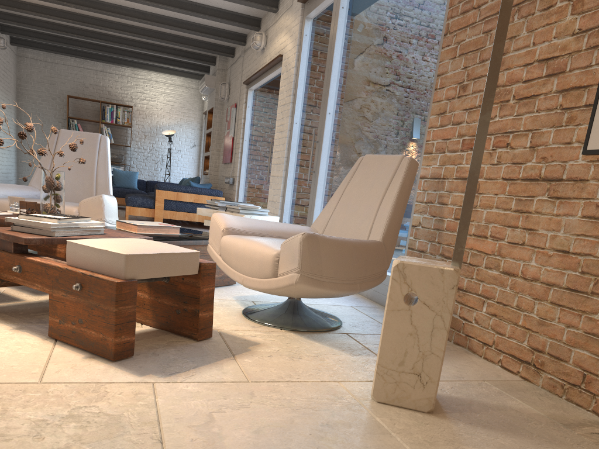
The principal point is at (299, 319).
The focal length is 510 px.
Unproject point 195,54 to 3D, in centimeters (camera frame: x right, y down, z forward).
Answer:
(-193, -492, 944)

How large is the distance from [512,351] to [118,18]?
8.31 metres

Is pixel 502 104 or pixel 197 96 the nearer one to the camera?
pixel 502 104

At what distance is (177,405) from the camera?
63.5 inches

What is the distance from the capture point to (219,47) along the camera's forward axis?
874 centimetres

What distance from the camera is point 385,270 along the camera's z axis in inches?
110

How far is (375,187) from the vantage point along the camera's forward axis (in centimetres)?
296

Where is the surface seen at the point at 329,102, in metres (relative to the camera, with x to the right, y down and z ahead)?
(0.28, -2.05, 4.80)

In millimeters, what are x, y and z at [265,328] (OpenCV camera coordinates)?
(-179, 46, 2666)

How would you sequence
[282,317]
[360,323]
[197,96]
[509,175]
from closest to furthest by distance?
[509,175] → [282,317] → [360,323] → [197,96]

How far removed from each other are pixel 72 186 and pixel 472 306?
333 centimetres

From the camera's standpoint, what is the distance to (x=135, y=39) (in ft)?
29.7

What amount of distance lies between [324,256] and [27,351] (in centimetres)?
128

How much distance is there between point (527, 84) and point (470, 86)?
17.7 inches

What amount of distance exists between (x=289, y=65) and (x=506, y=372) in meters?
4.77

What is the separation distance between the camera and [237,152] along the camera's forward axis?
27.3 ft

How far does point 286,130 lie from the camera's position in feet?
19.3

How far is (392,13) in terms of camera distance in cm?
382

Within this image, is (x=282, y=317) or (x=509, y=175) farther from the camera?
(x=282, y=317)

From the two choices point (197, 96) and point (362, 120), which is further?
point (197, 96)

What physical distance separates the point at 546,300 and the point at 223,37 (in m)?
7.46

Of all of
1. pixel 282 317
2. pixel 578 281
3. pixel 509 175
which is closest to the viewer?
pixel 578 281

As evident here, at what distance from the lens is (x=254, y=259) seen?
2.58 m
